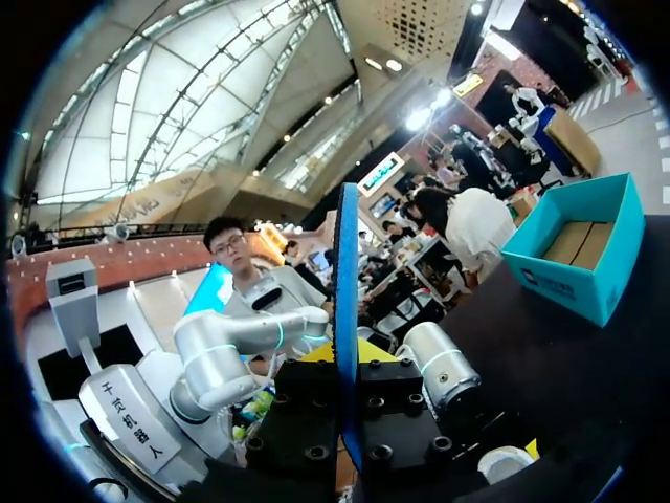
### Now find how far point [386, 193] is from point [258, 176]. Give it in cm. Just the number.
393

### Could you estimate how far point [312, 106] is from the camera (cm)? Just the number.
476

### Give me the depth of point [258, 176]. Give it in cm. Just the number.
540

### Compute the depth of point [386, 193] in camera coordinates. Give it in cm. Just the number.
672

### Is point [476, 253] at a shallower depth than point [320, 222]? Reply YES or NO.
YES

